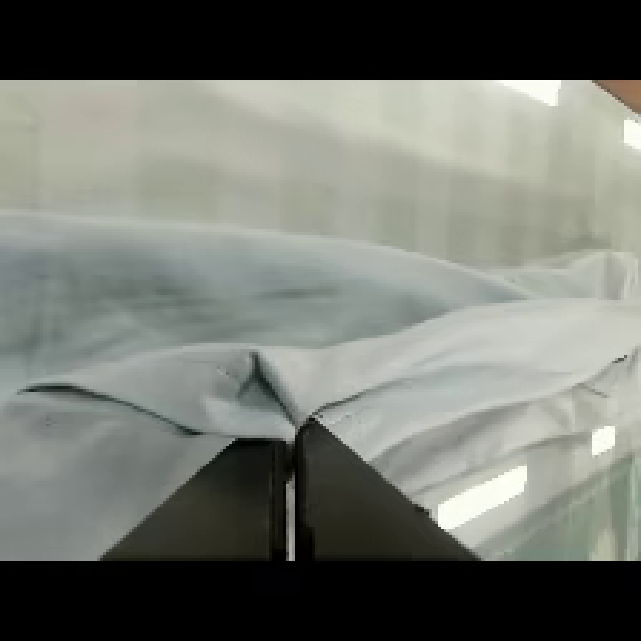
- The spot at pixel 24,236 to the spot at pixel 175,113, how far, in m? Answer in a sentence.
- The straight-line distance between the spot at pixel 24,236 and the spot at pixel 175,113 is 0.082 metres.
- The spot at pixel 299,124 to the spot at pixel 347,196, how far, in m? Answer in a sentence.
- The straight-line distance between the spot at pixel 299,124 and the spot at pixel 347,196 is 0.048 metres.
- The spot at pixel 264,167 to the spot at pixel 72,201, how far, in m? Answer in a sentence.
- The straight-line distance between the spot at pixel 264,167 and the spot at pixel 72,201 is 0.098 metres.
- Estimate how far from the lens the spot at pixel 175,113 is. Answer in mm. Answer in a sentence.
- The z-distance from the camera to the spot at pixel 175,113 is 270 millimetres.
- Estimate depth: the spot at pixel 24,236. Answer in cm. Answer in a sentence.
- The estimated depth of the spot at pixel 24,236 from the camera is 22.7 centimetres.
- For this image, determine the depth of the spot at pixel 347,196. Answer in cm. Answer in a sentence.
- The camera sees the spot at pixel 347,196 at a depth of 35.4 centimetres.
